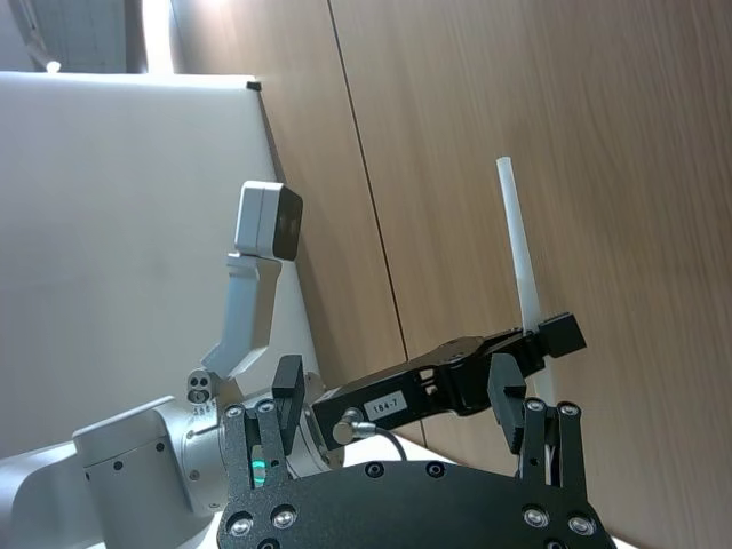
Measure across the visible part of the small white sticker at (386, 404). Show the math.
Physical span ≈ 2.1 cm
Edges: (366, 412), (404, 399)
Span in pixels = √((404 − 366)² + (412 − 399)²) = 40 px
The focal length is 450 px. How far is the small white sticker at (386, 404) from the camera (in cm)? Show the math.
Depth = focal length × physical span ÷ span in pixels = 450 × 2.1 ÷ 40 = 23.6 cm
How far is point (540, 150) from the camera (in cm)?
35.5
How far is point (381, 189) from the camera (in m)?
0.562
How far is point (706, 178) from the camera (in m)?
0.263
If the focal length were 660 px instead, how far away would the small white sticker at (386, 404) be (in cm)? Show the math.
Depth = focal length × physical span ÷ span in pixels = 660 × 2.1 ÷ 40 = 34.6 cm
